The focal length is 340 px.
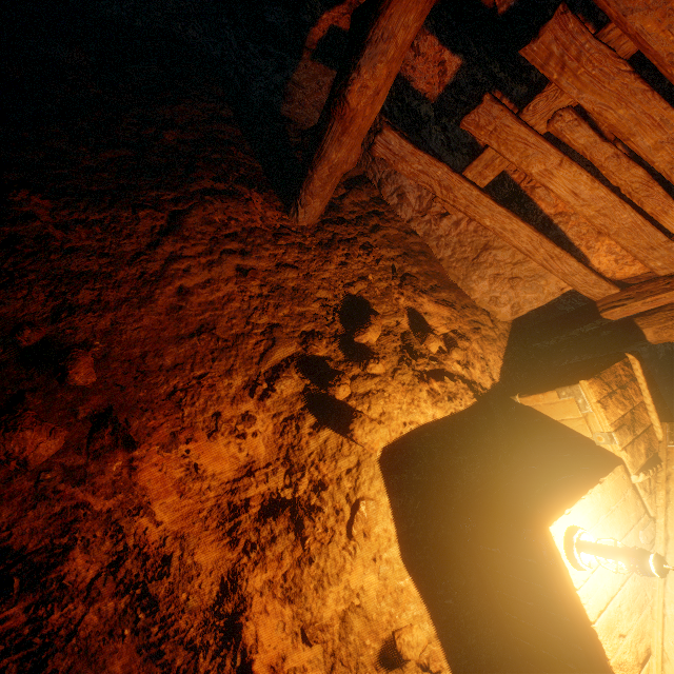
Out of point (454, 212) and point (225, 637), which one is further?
point (454, 212)

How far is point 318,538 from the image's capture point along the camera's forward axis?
2.34 metres

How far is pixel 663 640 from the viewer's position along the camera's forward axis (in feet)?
6.63

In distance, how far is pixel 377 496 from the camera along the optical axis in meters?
2.50

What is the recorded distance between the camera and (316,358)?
9.32ft

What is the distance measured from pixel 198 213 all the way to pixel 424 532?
123 inches

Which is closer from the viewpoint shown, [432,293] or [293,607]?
[293,607]

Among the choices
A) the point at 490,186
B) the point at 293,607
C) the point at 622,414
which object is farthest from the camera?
the point at 490,186

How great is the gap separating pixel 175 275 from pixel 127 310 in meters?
0.41

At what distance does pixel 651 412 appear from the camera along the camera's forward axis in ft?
9.23

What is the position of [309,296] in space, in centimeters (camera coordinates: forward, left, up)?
(305, 25, 37)

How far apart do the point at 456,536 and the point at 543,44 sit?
3382 millimetres

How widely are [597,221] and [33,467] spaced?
4121 mm

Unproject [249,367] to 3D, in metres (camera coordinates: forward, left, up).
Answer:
(2.64, 0.69, -0.23)

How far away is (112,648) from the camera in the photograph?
1.80 meters

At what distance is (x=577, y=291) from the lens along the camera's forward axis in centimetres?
330

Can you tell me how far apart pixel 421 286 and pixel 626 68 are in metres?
2.10

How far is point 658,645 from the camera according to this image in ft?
6.63

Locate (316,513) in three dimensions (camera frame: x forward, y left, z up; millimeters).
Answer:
(2383, 145, -1247)

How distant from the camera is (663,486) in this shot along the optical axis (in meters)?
2.52

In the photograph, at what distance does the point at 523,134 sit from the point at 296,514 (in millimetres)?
3030

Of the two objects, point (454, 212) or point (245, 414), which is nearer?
point (245, 414)

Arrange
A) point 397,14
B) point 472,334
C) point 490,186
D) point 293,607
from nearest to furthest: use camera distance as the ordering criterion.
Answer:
1. point 397,14
2. point 293,607
3. point 490,186
4. point 472,334
